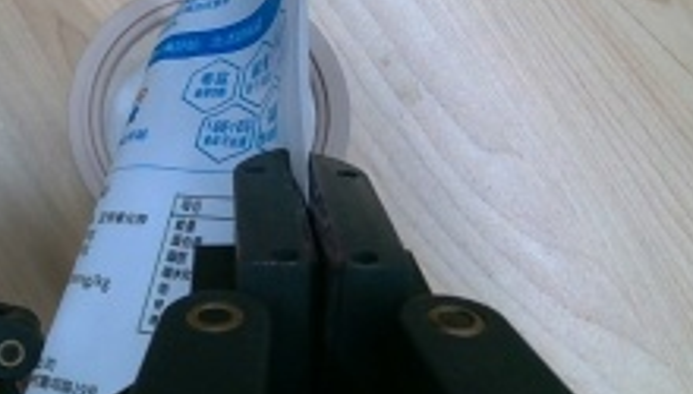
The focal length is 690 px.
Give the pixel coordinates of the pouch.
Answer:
[209, 124]

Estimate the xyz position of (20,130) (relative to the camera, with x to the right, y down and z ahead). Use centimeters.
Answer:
(-13.2, -2.7, 26.2)

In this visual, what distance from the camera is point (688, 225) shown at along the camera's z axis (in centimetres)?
31.7

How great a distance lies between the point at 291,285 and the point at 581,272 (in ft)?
0.814

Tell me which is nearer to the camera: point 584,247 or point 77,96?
point 77,96

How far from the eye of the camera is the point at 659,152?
316 millimetres

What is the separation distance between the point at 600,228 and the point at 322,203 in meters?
0.237

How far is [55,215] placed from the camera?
0.863 feet

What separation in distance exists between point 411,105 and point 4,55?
0.170m

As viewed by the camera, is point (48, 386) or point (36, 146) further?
point (36, 146)

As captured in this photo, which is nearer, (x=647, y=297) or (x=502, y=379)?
(x=502, y=379)

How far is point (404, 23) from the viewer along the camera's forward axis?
296 mm

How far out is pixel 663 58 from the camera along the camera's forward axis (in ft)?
1.045

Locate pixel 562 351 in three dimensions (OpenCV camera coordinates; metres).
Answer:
(0.088, 0.064, 0.302)

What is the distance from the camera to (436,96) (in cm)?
29.7

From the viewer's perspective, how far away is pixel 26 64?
0.264m

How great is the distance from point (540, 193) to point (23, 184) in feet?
0.704

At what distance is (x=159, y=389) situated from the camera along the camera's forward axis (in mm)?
61
